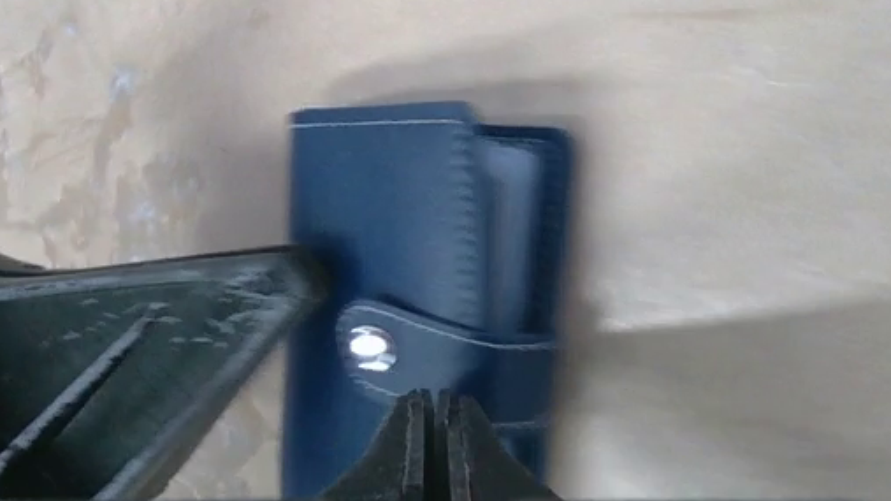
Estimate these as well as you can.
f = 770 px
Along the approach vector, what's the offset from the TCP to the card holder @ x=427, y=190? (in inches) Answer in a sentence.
The gripper's remaining advance to be level with the card holder is 1.7 inches.
